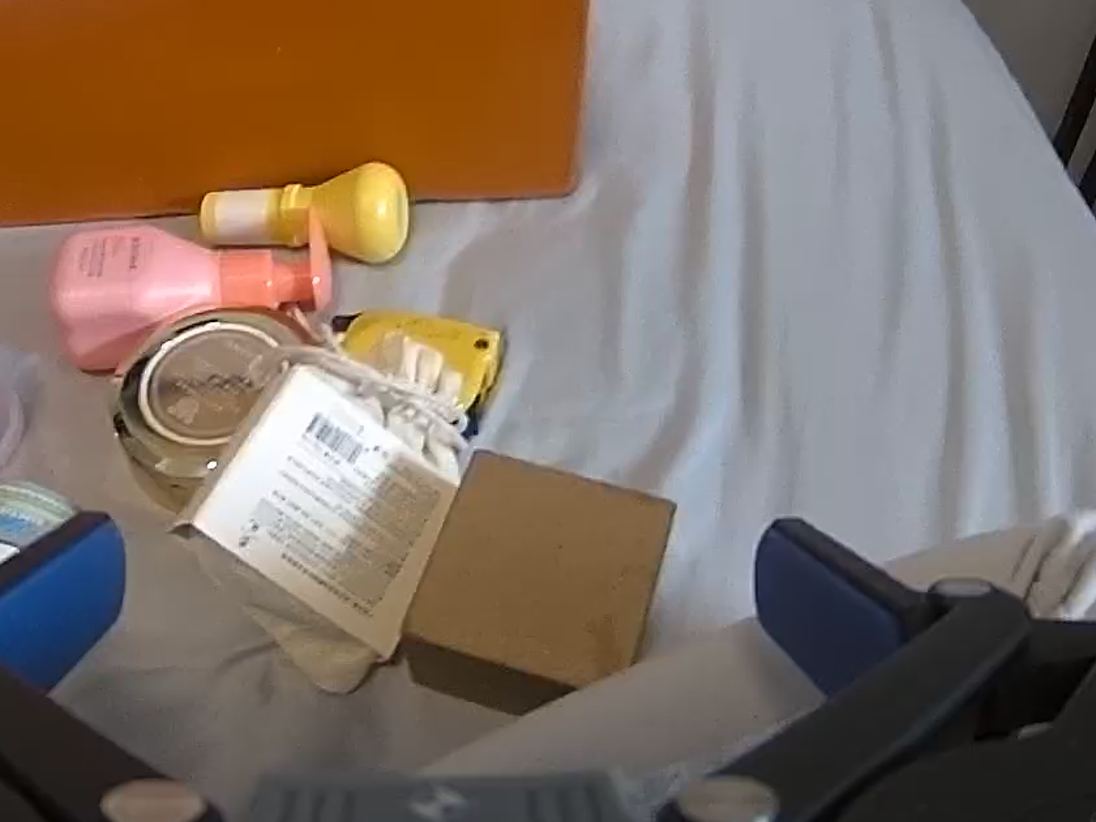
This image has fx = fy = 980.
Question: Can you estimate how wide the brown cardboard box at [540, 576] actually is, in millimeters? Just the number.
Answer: 61

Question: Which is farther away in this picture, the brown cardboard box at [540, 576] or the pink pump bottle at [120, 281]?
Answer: pink pump bottle

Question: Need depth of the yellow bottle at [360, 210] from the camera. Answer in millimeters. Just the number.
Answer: 383

